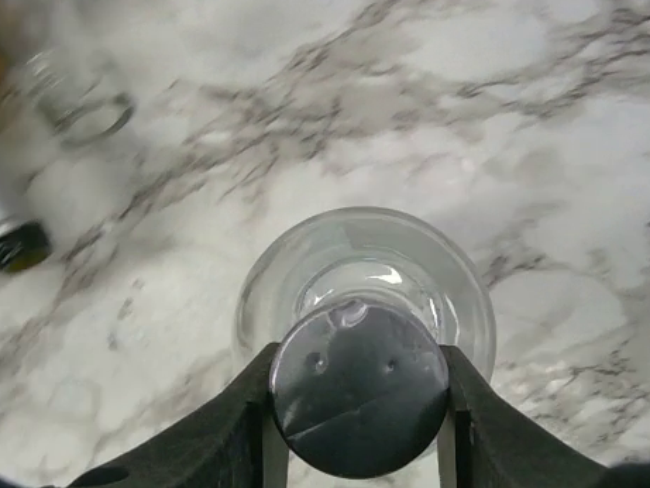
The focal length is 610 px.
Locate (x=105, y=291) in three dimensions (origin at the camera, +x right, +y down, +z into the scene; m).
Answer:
(-0.124, 0.027, 0.363)

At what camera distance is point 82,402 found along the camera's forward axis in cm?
36.4

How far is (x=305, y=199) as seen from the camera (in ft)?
1.15

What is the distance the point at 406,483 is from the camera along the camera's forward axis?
339 millimetres

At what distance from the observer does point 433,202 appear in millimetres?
340

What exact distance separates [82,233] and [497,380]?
0.25 meters

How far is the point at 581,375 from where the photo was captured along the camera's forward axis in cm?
32.7

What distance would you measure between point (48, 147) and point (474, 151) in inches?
9.50

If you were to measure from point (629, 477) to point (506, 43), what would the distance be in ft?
1.11

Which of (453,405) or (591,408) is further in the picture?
(591,408)

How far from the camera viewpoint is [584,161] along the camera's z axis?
329 millimetres

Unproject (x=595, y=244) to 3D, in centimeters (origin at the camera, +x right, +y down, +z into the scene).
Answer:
(15.1, 0.0, 32.8)

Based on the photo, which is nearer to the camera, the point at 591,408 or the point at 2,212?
the point at 2,212

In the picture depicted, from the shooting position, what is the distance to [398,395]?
112 mm

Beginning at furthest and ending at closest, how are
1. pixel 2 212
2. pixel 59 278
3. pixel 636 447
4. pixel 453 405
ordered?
1. pixel 59 278
2. pixel 636 447
3. pixel 2 212
4. pixel 453 405

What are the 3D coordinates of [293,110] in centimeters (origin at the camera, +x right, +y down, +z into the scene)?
(-1.6, -7.4, 35.1)

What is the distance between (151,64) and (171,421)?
20.3 centimetres

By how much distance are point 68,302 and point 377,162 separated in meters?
0.19

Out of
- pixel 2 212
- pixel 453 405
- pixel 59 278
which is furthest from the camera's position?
pixel 59 278

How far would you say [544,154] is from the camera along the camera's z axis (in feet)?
1.09

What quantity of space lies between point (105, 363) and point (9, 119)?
0.490 ft

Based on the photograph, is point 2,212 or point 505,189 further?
point 505,189

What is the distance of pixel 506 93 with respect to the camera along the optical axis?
0.34 metres
